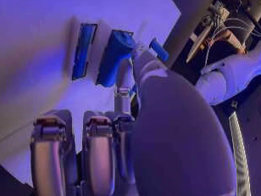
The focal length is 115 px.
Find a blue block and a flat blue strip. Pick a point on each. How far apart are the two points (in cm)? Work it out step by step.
Blue block: pixel (114, 59), depth ≈ 12.6 cm
Flat blue strip: pixel (83, 51), depth ≈ 11.0 cm
Difference across the image ≈ 3.2 cm
Depth difference = 12.6 − 11.0 = 1.6 cm
Straight-line distance = √(difference across the image² + depth difference²) = √(3.2² + 1.6²) = 3.6 cm
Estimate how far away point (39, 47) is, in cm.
7.4
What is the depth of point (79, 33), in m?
0.100
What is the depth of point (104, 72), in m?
0.137
